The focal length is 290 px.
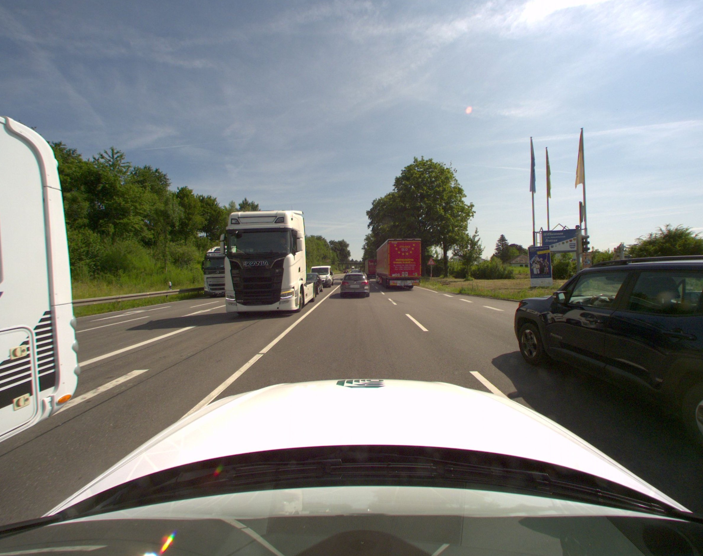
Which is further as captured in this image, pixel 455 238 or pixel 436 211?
pixel 455 238

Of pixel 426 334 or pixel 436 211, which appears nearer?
pixel 426 334

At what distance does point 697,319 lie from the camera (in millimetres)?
2383

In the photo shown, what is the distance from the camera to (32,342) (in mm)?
2172

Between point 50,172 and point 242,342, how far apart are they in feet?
15.3

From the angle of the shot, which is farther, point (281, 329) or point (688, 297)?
point (281, 329)

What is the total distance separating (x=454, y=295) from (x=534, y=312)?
1370 centimetres

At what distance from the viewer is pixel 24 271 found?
2112mm

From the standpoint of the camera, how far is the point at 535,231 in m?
21.6

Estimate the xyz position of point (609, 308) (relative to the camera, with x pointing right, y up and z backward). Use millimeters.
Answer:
(2959, -339, -3269)

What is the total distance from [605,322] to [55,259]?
535cm

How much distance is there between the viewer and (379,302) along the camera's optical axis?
47.2ft

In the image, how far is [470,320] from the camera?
878cm

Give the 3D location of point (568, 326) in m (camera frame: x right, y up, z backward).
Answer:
(2.85, -0.62, -3.76)

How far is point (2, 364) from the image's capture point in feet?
6.46

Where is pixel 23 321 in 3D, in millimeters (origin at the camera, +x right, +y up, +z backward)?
(-2353, -308, -2106)

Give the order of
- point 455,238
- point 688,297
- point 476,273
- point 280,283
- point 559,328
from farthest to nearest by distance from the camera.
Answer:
point 476,273 > point 455,238 > point 280,283 > point 559,328 > point 688,297

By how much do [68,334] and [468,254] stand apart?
34.8 meters

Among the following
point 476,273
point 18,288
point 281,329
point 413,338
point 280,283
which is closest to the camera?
point 18,288

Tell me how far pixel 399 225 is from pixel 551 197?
64.9 feet

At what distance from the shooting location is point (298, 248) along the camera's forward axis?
10245 millimetres

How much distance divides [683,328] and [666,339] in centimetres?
17

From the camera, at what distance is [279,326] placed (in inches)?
321
